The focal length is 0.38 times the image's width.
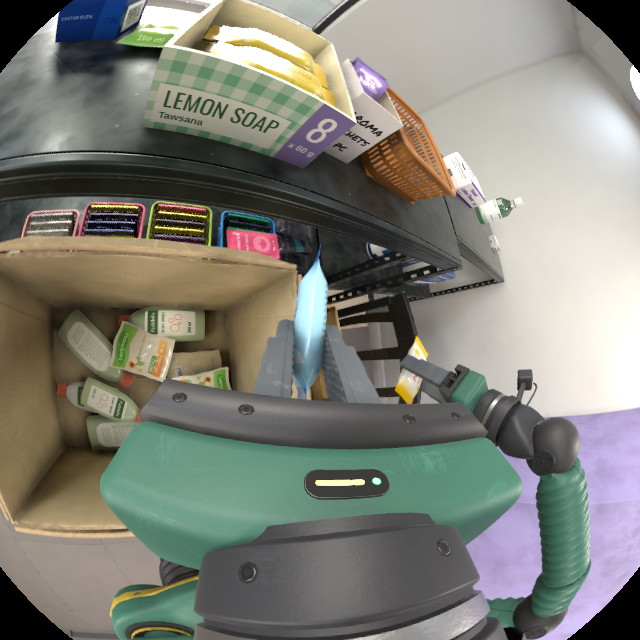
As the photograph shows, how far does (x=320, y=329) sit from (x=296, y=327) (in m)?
0.02

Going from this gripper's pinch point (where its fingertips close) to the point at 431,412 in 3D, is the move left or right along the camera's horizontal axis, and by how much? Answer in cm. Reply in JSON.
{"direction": "right", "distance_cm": 4.9}

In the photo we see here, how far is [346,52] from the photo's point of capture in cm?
81.0

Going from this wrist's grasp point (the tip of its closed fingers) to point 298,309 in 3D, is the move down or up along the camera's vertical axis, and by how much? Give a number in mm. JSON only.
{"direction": "up", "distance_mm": 20}

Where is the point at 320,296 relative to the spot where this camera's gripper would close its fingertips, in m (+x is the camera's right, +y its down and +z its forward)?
(0.010, -0.029, -0.016)

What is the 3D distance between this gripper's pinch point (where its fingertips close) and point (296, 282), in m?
0.13

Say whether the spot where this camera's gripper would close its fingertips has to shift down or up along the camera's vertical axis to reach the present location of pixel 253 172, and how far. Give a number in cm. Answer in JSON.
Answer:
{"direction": "up", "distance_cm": 13.2}

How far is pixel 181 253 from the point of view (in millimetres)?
204

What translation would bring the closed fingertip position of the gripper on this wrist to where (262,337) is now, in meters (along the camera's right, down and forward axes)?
(-0.078, 0.014, 0.179)

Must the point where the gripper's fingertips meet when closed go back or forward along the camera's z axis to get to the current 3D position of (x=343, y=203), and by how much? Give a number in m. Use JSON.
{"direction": "forward", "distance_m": 0.048}

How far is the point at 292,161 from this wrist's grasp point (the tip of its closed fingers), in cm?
15.9

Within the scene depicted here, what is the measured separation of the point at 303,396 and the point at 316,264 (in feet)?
0.31

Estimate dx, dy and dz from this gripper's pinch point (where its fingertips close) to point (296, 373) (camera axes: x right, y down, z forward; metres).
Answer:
(-0.005, 0.022, -0.031)

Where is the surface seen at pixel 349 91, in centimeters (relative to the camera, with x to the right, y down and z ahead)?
(2.8, -21.6, 15.7)

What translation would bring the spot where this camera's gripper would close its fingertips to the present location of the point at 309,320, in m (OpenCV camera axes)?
(0.003, -0.013, -0.023)

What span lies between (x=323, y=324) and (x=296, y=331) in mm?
19

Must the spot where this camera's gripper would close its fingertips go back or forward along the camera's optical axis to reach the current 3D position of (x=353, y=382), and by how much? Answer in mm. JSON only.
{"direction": "back", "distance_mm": 77}

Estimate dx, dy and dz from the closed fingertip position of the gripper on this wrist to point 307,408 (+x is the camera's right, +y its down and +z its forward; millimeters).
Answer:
(6, 13, -115)

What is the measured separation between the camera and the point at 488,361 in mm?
1159

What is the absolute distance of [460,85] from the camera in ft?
3.09
